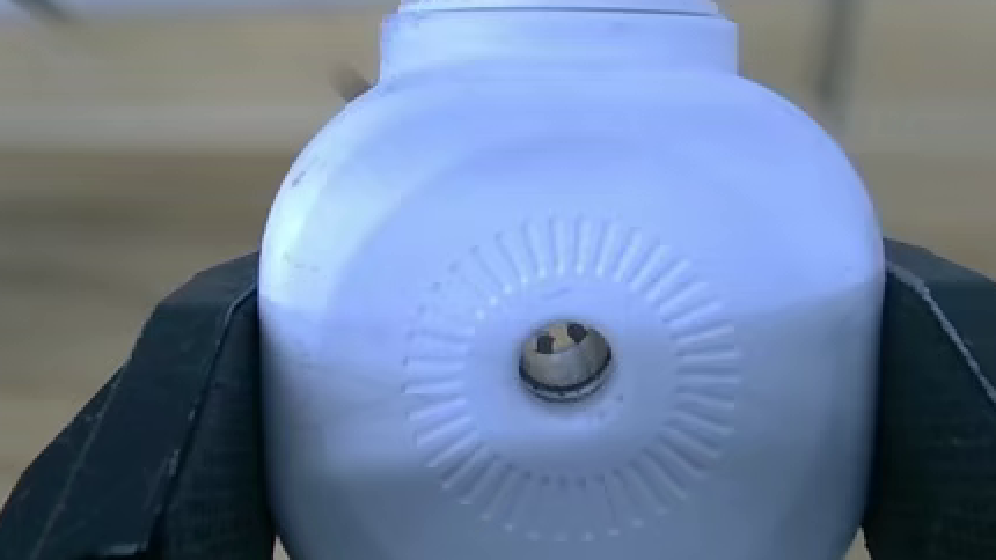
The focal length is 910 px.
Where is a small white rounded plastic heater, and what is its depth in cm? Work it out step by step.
Location: (570, 264)
Endpoints: (262, 256), (881, 256)
Size in pixels = 881 - 262 = 619 px
Real size ≈ 5.5 cm
Distance from the camera = focal length × real size / size in pixels = 910 × 5.5 / 619 = 8.1 cm
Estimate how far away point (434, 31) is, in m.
0.083
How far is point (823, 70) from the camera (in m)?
0.273
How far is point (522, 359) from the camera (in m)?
0.079
